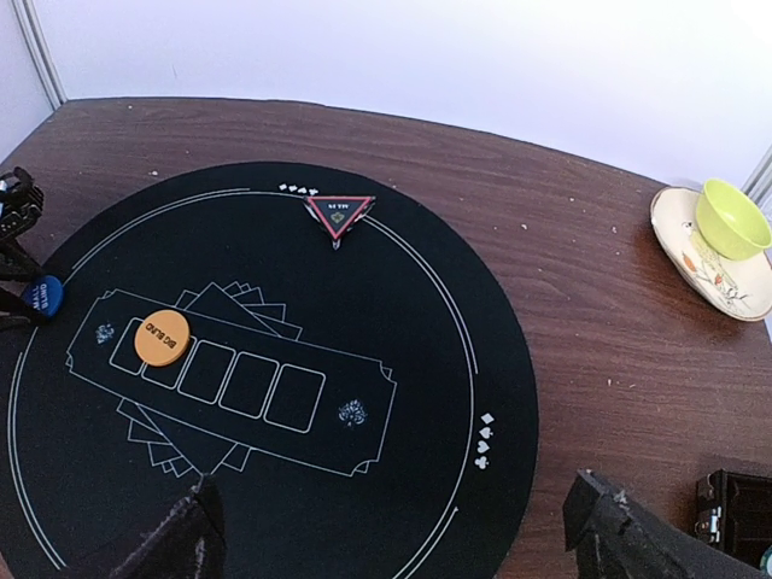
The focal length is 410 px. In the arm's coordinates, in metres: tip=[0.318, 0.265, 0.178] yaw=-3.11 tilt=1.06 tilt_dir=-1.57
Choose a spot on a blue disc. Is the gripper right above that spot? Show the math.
Blue disc: at (44, 294)
Going straight down, the gripper lands at: (386, 534)
Gap right in the image: about -0.318 m
Gap up in the image: about 0.156 m
Image right, in the arm's axes = (cos(yaw), sin(yaw)) = (cos(-3.11), sin(-3.11)) = (-1.000, -0.032)
Image up, in the arm's axes = (-sin(yaw), cos(yaw)) = (0.032, -1.000)
Move = gap right * image right + gap up * image up = -0.318 * (-1.000, -0.032) + 0.156 * (0.032, -1.000) = (0.323, -0.146) m
Goal = tip + move = (0.318, 0.265) + (0.323, -0.146) = (0.641, 0.119) m
Distance to move = sqrt(0.323^2 + (-0.146)^2) = 0.354 m
Lined up (within 0.02 m)? 0.354 >= 0.02, so no
